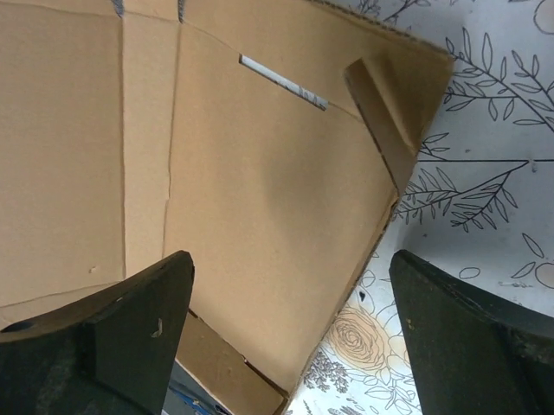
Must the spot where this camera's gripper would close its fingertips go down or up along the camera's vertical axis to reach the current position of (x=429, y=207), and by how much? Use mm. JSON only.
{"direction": "up", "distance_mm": 20}

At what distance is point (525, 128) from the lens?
0.11 m

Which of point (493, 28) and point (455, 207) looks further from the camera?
point (455, 207)

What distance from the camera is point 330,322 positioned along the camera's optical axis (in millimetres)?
194

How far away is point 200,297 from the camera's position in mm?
268

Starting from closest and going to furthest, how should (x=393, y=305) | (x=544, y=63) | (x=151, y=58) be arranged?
(x=544, y=63)
(x=393, y=305)
(x=151, y=58)

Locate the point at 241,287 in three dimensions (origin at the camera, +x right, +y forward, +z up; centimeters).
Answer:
(-2.1, 22.9, -4.9)

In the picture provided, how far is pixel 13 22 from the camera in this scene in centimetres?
15.0

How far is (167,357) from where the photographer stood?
0.12 m

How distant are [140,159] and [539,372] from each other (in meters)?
0.20

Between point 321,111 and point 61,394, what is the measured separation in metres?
0.12

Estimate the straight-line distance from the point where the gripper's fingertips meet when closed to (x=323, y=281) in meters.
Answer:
0.04

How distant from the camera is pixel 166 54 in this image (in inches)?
7.40

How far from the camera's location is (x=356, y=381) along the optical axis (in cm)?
19.9

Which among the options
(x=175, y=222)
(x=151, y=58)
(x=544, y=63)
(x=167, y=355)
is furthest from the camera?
(x=175, y=222)

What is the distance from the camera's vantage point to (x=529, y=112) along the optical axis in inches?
4.11

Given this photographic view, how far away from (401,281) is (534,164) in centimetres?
5.7

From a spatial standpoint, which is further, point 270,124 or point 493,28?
point 270,124

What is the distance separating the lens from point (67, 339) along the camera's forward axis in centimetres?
6.9

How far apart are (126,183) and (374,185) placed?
0.461 feet

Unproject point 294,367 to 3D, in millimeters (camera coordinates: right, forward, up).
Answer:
(11, 231, -100)

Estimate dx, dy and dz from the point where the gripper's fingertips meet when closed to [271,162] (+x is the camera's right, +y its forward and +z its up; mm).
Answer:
(-8, 27, 41)

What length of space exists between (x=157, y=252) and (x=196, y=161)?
0.275 ft

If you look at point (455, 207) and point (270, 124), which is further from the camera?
point (270, 124)

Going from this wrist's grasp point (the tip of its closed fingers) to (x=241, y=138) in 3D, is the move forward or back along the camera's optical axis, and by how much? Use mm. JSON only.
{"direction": "forward", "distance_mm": 35}

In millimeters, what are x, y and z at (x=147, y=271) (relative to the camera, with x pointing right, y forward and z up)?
(-40, 117, -20)

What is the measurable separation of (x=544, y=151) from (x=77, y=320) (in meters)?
0.13
